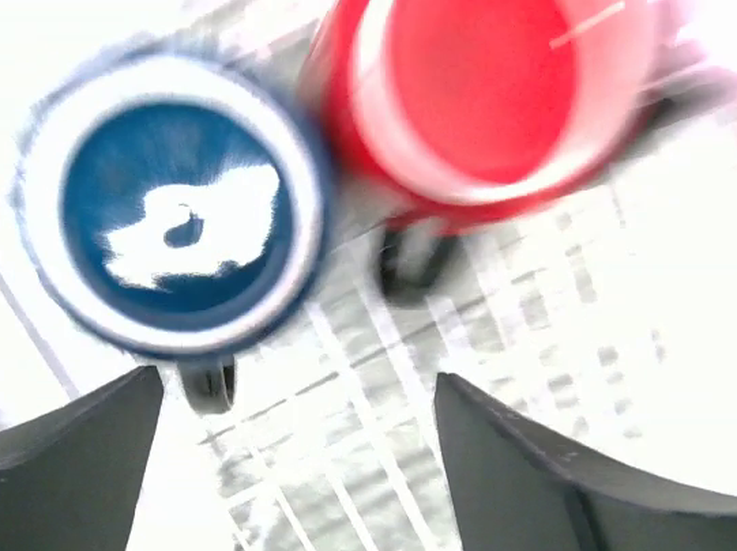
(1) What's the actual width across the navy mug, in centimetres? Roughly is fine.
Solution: 8
